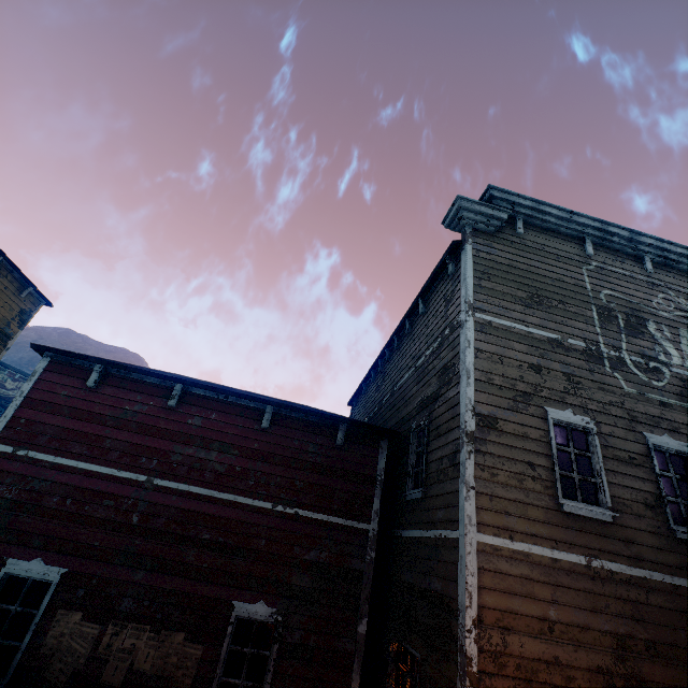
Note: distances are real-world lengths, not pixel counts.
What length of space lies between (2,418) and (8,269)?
344 inches

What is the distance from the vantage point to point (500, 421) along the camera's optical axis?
594 centimetres

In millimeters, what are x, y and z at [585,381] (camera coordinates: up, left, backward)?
(-728, -4736, -6750)

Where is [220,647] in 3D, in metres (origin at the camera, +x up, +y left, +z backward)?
(-5.34, 2.16, -6.05)

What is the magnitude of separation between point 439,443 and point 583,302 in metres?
4.76

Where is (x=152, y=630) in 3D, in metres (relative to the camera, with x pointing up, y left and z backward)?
(-4.97, 3.33, -5.96)

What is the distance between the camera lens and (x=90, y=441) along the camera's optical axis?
23.4 ft

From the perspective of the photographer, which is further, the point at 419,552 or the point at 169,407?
the point at 169,407

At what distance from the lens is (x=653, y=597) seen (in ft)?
16.6

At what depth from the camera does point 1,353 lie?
1312cm

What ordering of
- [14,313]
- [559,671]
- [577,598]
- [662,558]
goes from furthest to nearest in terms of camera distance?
[14,313] > [662,558] > [577,598] > [559,671]

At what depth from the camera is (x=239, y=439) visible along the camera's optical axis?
773 centimetres

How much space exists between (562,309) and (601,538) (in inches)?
176

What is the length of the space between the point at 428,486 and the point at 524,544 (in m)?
1.88

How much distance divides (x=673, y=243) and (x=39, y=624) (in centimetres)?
1590

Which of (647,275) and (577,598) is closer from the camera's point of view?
(577,598)

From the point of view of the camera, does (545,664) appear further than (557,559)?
No

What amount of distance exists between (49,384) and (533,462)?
977 cm

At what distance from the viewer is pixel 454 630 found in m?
4.63

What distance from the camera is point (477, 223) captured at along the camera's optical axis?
8.23 metres

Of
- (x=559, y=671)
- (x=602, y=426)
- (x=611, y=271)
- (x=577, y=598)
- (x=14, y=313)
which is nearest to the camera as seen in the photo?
(x=559, y=671)

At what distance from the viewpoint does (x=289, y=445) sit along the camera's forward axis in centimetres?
787

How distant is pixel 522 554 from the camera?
4.98 meters
